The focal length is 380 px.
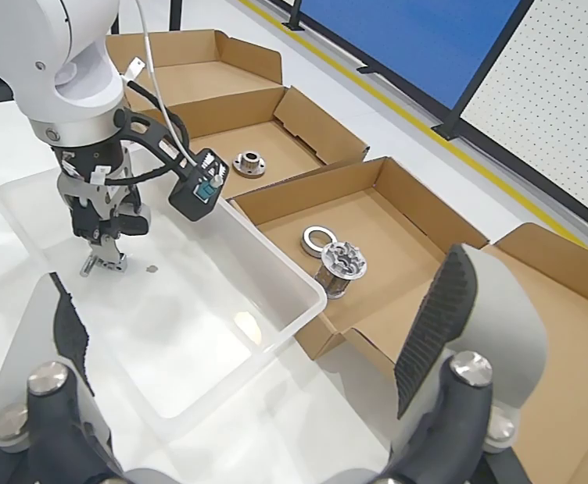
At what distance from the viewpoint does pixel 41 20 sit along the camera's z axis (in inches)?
7.75

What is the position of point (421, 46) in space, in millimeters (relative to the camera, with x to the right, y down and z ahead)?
(700, -1065, 2061)

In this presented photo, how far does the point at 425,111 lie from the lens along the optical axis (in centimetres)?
224.5

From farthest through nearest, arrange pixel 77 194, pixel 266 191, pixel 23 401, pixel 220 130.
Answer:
pixel 220 130 → pixel 266 191 → pixel 77 194 → pixel 23 401

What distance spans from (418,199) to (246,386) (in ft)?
1.336

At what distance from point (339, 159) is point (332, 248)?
240 mm

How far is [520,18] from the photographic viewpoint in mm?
1703

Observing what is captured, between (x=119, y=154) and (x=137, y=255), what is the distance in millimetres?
152

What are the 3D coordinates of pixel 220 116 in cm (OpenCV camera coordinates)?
(-13.0, -21.3, 64.4)

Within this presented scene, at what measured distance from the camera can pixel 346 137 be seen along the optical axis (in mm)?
641

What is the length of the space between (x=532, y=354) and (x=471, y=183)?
1964 mm

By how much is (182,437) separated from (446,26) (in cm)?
224.2

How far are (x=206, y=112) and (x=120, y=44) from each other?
8.88 inches

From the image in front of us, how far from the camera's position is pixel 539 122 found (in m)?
1.801

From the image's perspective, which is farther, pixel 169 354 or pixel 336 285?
pixel 336 285

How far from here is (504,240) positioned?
0.532 metres

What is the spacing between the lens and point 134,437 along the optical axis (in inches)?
12.65

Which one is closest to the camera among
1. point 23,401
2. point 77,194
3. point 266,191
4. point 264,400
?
point 23,401

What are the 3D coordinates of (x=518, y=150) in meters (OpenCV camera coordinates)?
(1.110, -0.444, 1.898)

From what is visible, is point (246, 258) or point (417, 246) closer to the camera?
point (246, 258)

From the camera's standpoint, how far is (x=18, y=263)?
0.391 metres

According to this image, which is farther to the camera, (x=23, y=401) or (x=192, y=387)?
(x=192, y=387)

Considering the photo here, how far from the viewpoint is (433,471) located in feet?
0.217
